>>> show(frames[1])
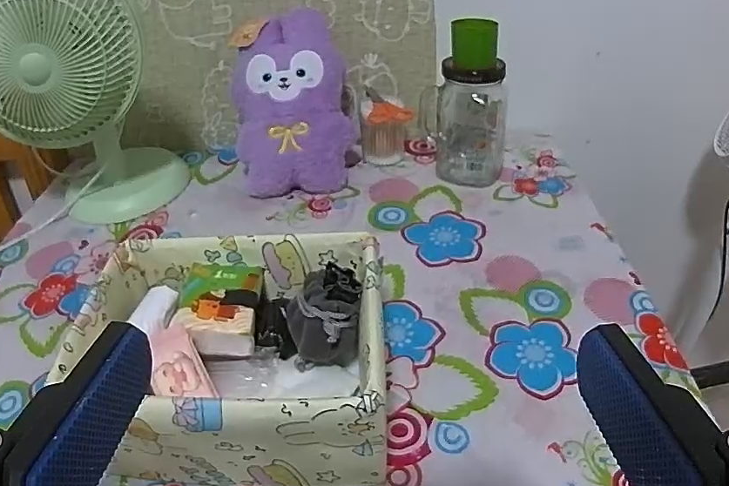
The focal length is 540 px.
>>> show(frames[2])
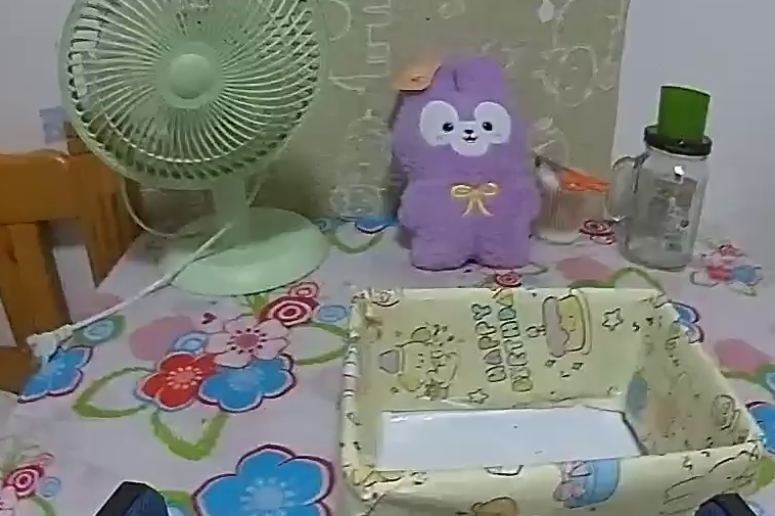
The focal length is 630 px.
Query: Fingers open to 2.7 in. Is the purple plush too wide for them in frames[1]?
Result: Yes.
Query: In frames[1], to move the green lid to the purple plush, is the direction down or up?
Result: down
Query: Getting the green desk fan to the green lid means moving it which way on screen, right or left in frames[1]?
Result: right
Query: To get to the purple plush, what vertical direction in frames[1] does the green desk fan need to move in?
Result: down
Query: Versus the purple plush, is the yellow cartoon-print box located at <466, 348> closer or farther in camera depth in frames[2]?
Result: closer
